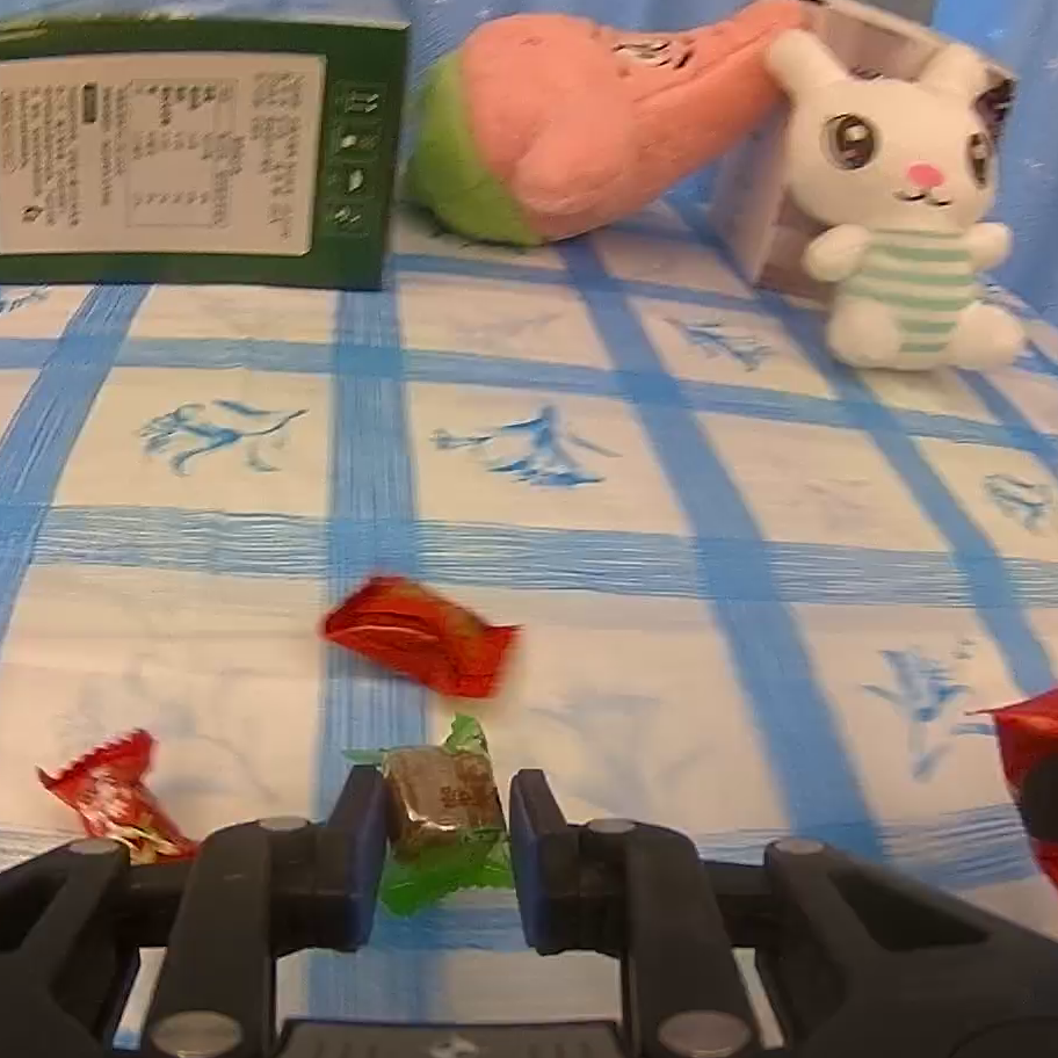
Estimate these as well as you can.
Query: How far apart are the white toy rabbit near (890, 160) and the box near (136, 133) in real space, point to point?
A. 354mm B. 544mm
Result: A. 354mm
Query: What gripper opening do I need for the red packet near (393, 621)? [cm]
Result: 2.2cm
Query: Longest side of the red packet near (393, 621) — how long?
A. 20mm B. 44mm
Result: B. 44mm
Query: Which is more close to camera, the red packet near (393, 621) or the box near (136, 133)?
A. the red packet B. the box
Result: A. the red packet
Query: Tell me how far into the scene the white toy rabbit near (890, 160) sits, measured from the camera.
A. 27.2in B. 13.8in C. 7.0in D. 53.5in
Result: B. 13.8in
